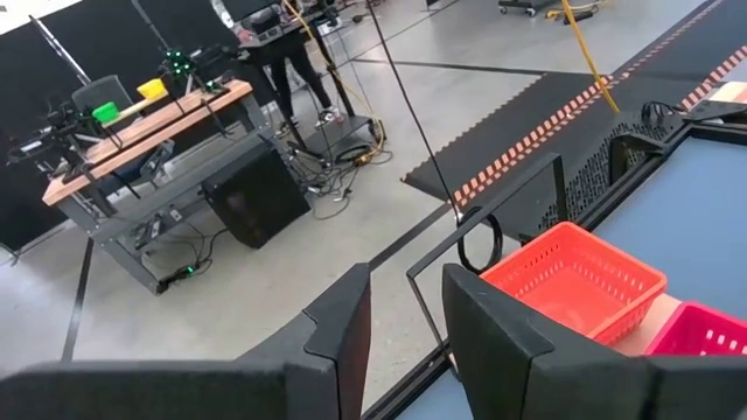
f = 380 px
- Turning the camera which way, left or right, would succeed in moving the red basket at pixel (698,333) toward the centre of the frame?
- Right
- Measuring sideways from the orange basket at pixel (569,274), which edge of the frame, left or right, could a ruler reach in the shortest distance?
- Right
